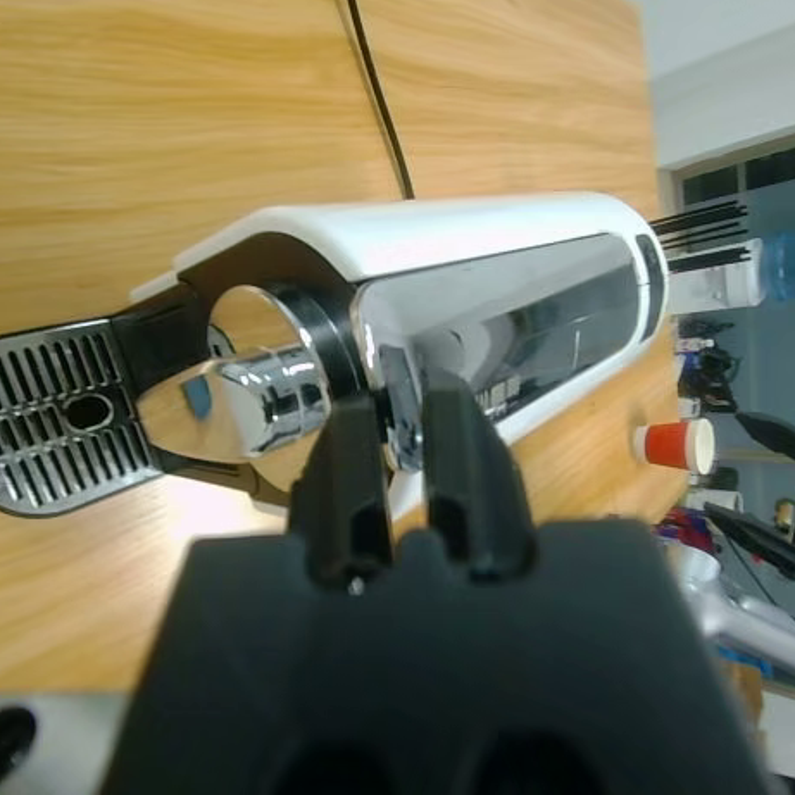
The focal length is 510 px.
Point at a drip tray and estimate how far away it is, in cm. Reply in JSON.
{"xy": [37, 411], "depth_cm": 23.3}
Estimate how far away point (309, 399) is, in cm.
14.3
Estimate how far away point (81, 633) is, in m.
0.268
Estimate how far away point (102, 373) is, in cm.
25.1
